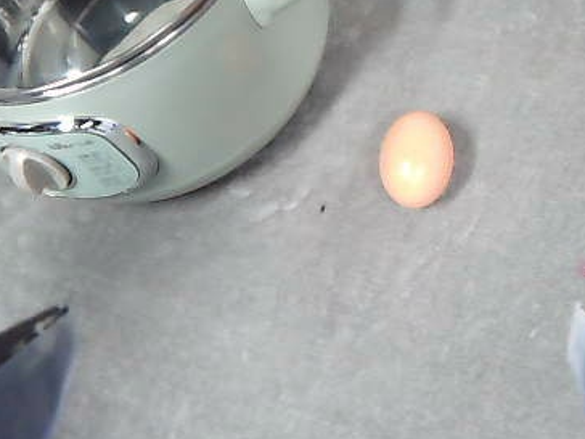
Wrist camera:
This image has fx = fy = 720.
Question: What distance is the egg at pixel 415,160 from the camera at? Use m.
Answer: 0.396 metres

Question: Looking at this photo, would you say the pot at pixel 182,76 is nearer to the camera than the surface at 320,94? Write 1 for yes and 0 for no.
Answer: 1

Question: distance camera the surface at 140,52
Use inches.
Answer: 14.1 inches

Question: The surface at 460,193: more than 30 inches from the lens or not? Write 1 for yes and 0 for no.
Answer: 0

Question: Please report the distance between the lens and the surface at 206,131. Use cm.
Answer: 41.4 centimetres

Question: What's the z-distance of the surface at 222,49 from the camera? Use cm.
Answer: 38.0 centimetres

